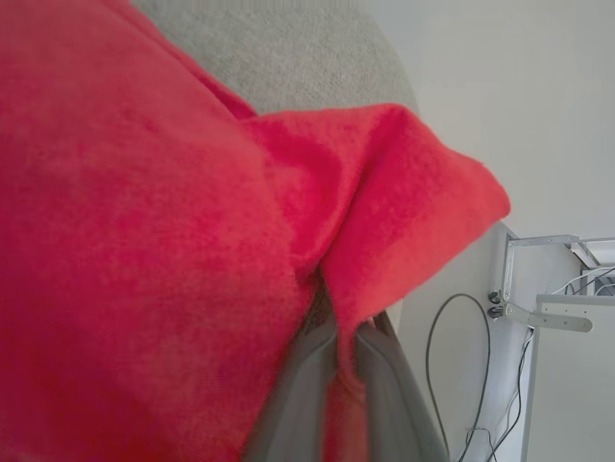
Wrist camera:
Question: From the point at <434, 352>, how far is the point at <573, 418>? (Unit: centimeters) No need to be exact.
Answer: Roughly 42 centimeters

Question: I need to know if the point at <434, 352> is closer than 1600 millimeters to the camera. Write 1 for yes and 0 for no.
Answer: 1

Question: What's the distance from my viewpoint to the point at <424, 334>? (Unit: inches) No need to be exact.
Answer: Roughly 28 inches

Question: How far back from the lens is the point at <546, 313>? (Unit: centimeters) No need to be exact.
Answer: Roughly 84 centimeters

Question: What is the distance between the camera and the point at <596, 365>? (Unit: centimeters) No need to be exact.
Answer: Roughly 72 centimeters

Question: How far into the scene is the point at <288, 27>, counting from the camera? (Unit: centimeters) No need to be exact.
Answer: Roughly 20 centimeters

